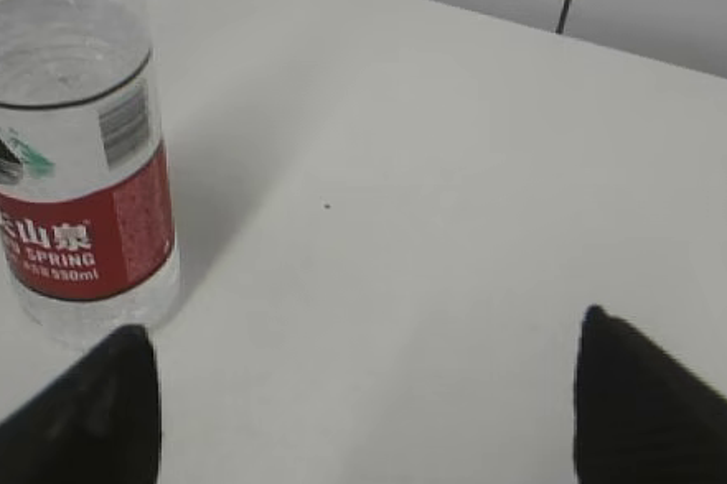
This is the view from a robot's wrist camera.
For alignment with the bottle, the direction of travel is left.
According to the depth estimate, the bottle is 9.8 inches from the camera.
